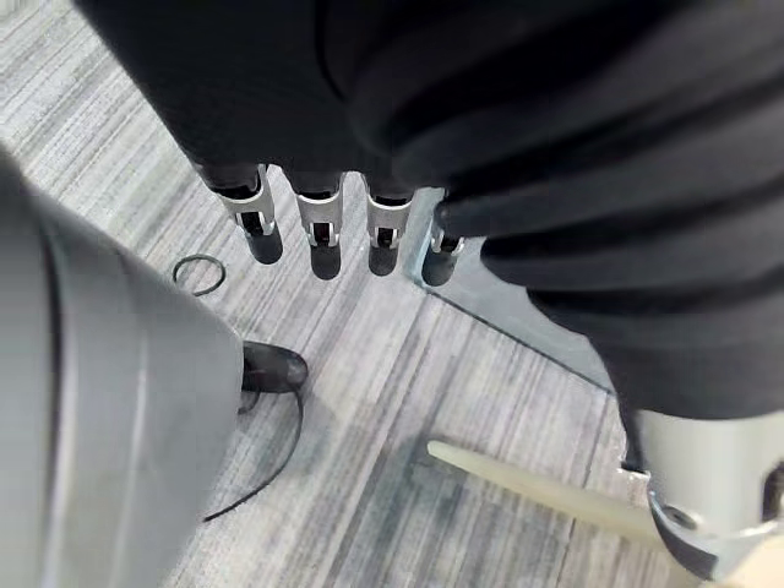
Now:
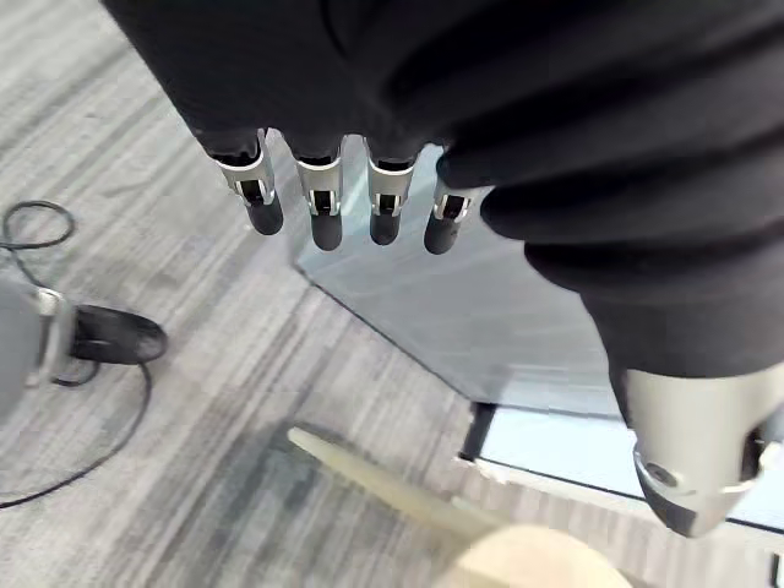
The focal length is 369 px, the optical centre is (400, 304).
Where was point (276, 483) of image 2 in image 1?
[422, 499]
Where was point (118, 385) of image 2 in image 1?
[274, 407]
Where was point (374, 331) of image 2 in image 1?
[500, 333]
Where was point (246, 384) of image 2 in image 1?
[382, 399]
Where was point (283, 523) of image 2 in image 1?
[436, 541]
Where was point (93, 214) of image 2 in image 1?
[238, 259]
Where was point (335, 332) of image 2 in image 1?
[459, 339]
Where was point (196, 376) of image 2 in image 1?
[336, 395]
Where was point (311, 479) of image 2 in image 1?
[458, 495]
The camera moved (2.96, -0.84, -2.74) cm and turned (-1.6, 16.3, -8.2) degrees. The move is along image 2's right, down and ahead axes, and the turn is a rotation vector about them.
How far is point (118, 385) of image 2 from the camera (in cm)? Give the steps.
Same point in image 1: (274, 407)
Lens distortion: small
Without the rotation = (274, 407) rotated by (1.6, -16.3, 8.2) degrees = (126, 382)
Parallax in x = 126 - 118 = 8 px, too small to triangulate
Depth by eye: about 50.4 cm
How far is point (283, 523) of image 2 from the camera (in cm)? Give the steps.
Same point in image 1: (436, 541)
Lens distortion: small
Without the rotation = (436, 541) rotated by (1.6, -16.3, 8.2) degrees = (297, 528)
Parallax in x = 297 - 283 = 14 px
Pixels from centre = 297 - 400 = -103 px
Depth = (focal length * move right - pixels from centre * move ahead) / parallax = (369 * 2.96 - (-103) * (-2.74)) / 14 = (1092.24 - 282.22) / 14 = 810.02 / 14 = 57.9 cm
